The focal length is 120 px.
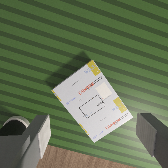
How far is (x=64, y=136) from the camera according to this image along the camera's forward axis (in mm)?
449

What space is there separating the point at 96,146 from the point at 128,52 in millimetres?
356

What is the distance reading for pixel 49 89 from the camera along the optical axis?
0.409 metres

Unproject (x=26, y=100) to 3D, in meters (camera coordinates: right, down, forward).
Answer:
(-0.197, 0.056, 0.413)

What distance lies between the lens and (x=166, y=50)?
1.325 ft

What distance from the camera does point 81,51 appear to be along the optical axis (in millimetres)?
390

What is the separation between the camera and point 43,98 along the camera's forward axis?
0.415m

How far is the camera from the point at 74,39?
1.250ft

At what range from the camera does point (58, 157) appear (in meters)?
1.234

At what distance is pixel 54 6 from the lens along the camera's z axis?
0.359 m

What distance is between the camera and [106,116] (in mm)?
403

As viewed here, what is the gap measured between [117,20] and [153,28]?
117mm

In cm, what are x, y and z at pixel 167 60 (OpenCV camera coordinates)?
(27.0, -7.7, 41.0)

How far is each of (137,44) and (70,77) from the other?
23.4 cm

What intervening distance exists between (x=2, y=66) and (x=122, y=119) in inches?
16.77

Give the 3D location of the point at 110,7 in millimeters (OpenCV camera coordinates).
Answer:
(77, -228, 368)
